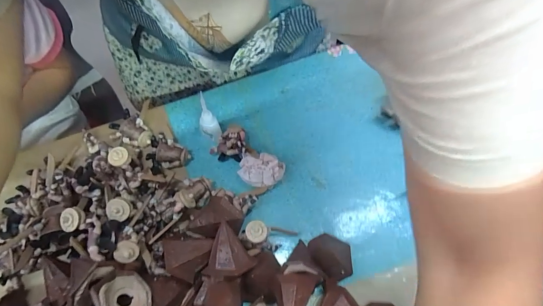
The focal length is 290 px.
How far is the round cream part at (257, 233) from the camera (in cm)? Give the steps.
Endpoints: (256, 220), (256, 244)
True size ~ 3.1 cm
Size in the image = 244 - 220 = 24 px
Distance = focal length * true size / size in the image = 290 * 3.1 / 24 = 37.5 cm
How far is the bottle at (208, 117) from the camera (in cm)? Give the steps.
Endpoints: (199, 94), (221, 134)
True size ~ 6.5 cm
Size in the image = sqrt((221 - 199)**2 + (134 - 94)**2) = 46 px
Distance = focal length * true size / size in the image = 290 * 6.5 / 46 = 41.0 cm
